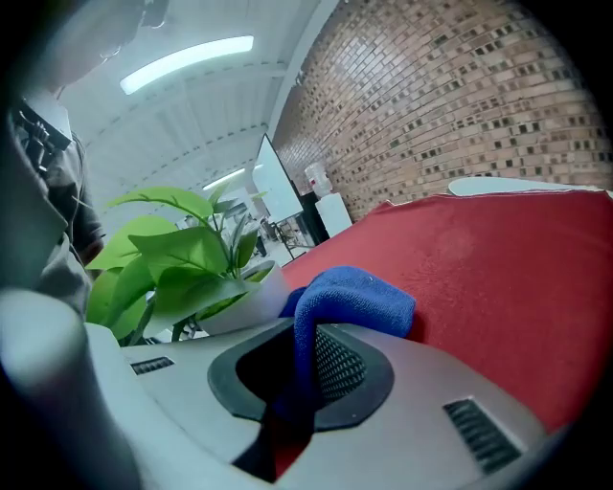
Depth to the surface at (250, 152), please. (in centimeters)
497.7 cm.
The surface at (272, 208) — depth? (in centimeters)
311.2 cm.
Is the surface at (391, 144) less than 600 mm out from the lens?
No.
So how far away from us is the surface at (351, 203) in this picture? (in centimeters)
255.6 cm.
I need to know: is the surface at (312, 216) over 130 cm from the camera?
Yes.
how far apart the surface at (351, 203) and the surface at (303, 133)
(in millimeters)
1799 mm.
